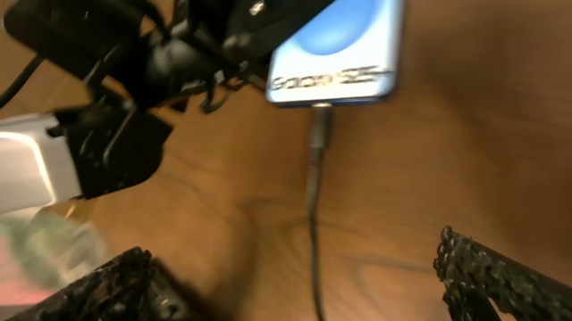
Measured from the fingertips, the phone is 11 cm away.
